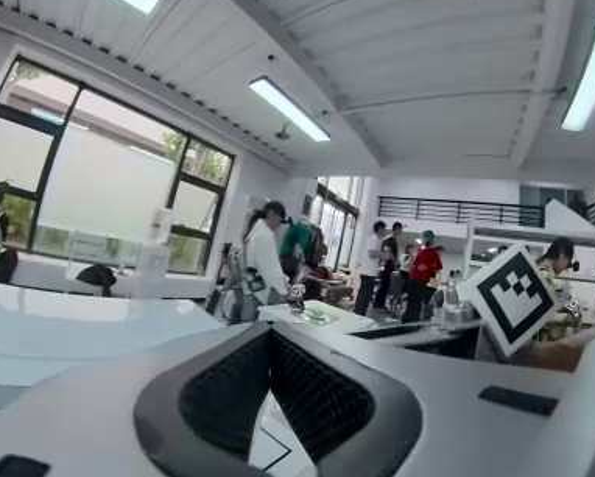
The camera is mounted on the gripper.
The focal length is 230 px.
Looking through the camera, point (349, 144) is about 3.55 m away.
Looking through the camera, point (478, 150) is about 2.81 m away.
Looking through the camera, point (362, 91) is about 2.20 m away.
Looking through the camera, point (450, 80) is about 1.74 m away.
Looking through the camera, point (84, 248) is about 1.99 m away.
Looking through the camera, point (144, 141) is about 2.76 m away.
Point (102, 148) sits 2.31 m from the camera.
